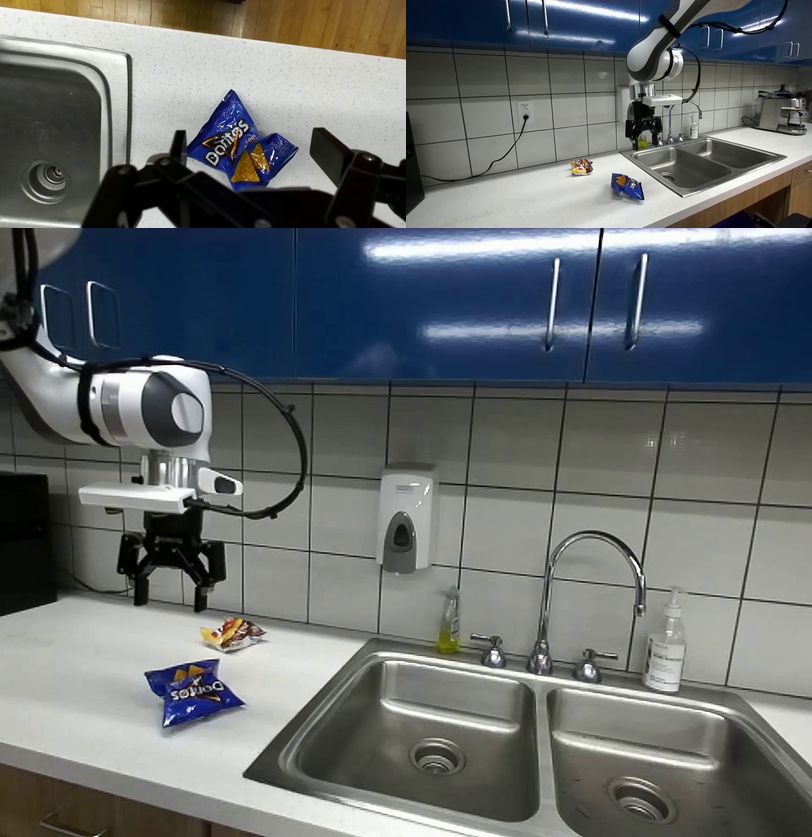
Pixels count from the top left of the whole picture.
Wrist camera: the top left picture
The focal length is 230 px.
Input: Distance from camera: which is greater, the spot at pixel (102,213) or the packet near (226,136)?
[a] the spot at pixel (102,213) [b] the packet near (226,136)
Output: b
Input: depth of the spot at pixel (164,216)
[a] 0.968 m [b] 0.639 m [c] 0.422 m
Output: c
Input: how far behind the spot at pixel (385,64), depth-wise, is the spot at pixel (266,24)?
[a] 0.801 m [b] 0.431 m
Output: a
